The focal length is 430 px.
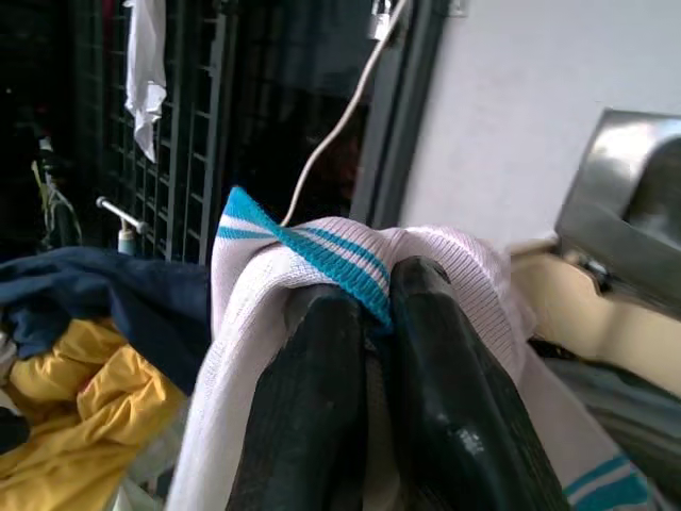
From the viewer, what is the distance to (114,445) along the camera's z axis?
326mm

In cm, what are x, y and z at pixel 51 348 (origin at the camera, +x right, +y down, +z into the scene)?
(-22.9, 8.1, 34.0)

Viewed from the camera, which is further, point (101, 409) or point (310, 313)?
point (101, 409)

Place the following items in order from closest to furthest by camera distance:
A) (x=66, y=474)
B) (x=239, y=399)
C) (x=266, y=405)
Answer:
(x=266, y=405) < (x=239, y=399) < (x=66, y=474)

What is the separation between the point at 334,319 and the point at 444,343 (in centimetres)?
1.7

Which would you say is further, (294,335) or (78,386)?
(78,386)

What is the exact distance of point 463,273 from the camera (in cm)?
9.7

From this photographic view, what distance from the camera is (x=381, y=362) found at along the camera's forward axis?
72mm

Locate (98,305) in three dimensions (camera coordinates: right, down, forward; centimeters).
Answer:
(-20.1, 4.8, 35.7)

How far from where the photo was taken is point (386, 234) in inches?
3.71

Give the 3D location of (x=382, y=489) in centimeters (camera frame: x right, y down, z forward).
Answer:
(0.7, 3.9, 6.8)

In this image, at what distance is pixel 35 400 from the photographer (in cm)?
33.2

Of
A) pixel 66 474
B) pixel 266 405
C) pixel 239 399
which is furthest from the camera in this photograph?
pixel 66 474

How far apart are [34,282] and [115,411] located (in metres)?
0.131

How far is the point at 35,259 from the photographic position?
39.4 cm

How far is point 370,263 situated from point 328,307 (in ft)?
0.050

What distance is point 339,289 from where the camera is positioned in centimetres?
7.3

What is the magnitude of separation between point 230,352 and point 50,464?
12.99 inches

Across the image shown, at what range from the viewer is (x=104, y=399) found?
328mm

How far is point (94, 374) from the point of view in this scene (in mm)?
345

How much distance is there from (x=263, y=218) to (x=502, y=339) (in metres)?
0.060

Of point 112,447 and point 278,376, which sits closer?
point 278,376

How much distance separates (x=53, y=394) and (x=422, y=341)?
369mm
